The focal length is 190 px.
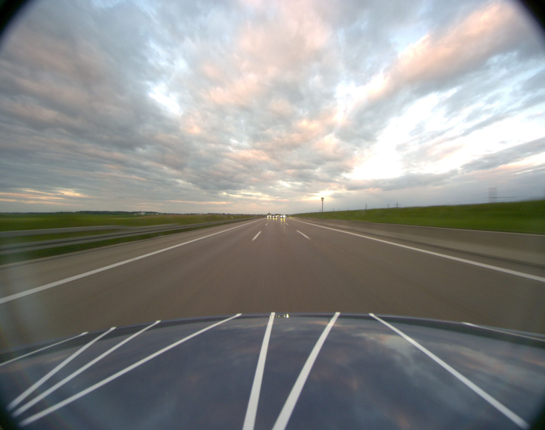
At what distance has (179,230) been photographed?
61.4 feet

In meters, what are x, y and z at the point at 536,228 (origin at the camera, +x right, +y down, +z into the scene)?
(8.26, 0.34, 6.02)

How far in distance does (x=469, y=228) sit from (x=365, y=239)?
4.70 meters

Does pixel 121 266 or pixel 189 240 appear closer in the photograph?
pixel 121 266

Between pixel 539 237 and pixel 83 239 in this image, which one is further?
pixel 83 239

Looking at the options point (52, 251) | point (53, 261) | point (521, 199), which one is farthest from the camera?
point (521, 199)

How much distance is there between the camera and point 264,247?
32.7 ft

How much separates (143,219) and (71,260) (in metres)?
11.2

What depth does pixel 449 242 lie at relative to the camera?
7.66 meters

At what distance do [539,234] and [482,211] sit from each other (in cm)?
3238

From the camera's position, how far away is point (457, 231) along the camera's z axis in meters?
8.12

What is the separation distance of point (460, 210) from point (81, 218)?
4783 cm

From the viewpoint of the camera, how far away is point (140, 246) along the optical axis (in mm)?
11116

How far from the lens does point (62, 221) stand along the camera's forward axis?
37.1ft

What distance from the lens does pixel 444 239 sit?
7896mm

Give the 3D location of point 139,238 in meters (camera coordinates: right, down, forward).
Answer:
(-9.15, 1.48, 13.08)

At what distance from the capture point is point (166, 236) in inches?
618

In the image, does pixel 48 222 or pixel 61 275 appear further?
pixel 48 222

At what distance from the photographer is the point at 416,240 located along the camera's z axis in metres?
9.37

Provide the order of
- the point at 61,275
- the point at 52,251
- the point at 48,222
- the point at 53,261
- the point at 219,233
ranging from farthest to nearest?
the point at 219,233
the point at 48,222
the point at 52,251
the point at 53,261
the point at 61,275

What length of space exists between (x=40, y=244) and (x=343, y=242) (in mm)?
14516

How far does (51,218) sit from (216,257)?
36.4 feet

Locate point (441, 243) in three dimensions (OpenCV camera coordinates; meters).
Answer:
(7.02, 1.09, 8.03)
